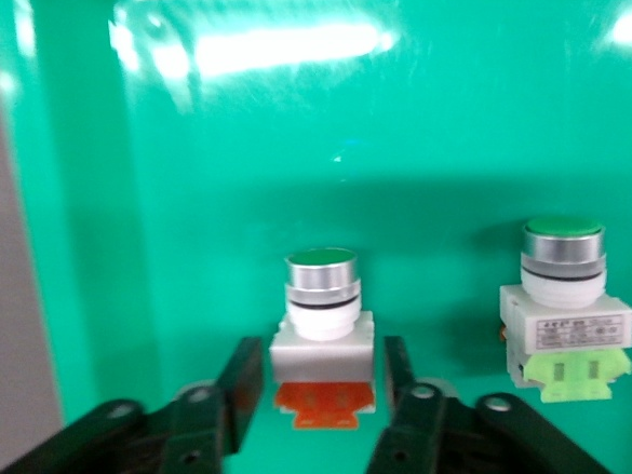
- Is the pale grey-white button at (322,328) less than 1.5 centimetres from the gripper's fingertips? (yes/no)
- No
